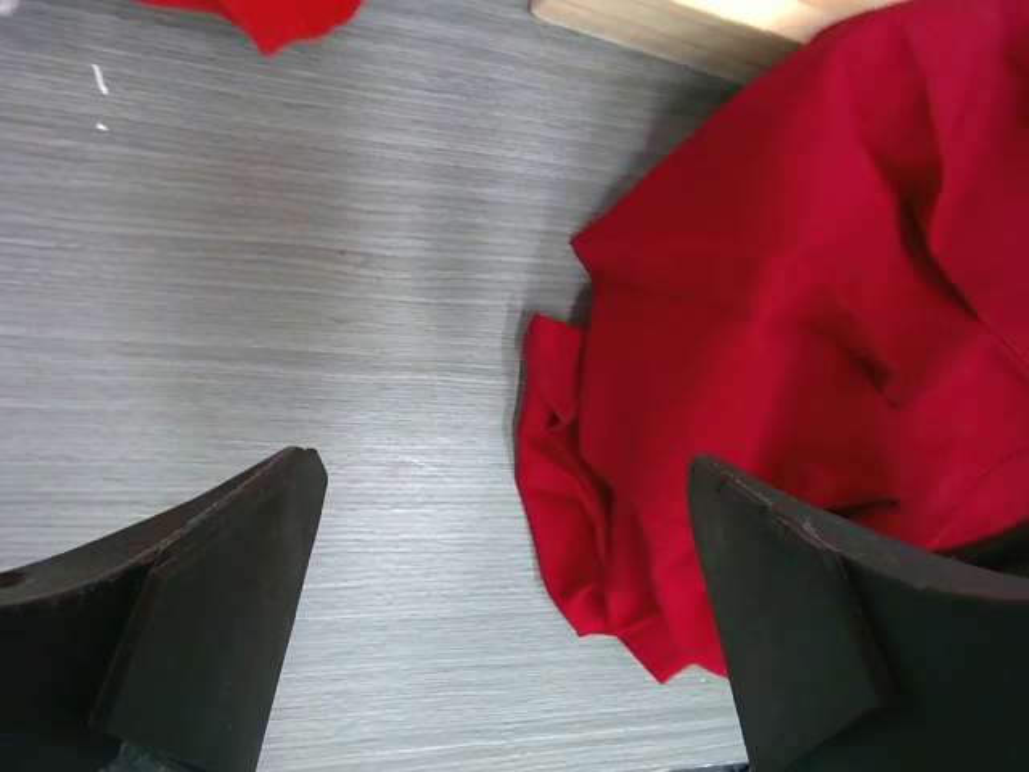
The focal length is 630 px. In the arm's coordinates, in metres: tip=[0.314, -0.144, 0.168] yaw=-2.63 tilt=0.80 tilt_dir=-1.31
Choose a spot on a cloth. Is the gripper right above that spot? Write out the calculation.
Cloth: at (809, 317)
Going straight down, the gripper lands at: (422, 392)
Offset right in the image ≈ 0.148 m
Offset up in the image ≈ 0.036 m
Image right, in the arm's axes = (cos(yaw), sin(yaw)) = (cos(-2.63), sin(-2.63)) = (-0.872, -0.490)
Image up, in the arm's axes = (-sin(yaw), cos(yaw)) = (0.490, -0.872)
Move = offset right × image right + offset up × image up = 0.148 × (-0.872, -0.490) + 0.036 × (0.490, -0.872) = (-0.111, -0.104) m
New position = tip + move = (0.314, -0.144) + (-0.111, -0.104) = (0.203, -0.248) m
Length of the move = √((-0.111)² + (-0.104)²) = 0.152 m
Lined up (within 0.02 m)? 0.152 ≥ 0.02, so no
